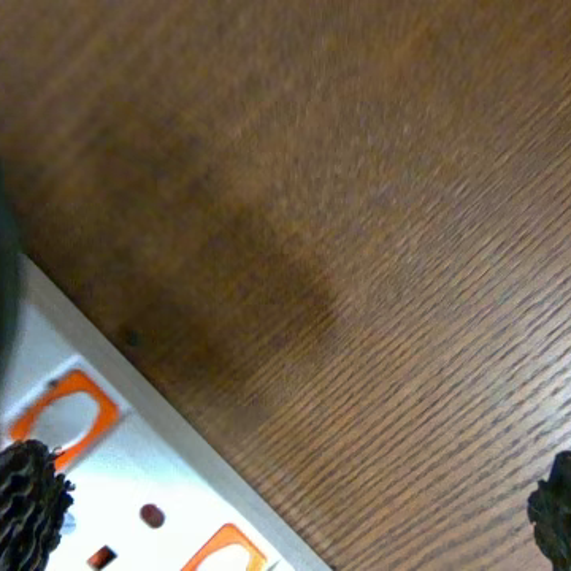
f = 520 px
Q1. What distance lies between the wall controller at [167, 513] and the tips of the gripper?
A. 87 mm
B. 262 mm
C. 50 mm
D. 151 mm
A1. C

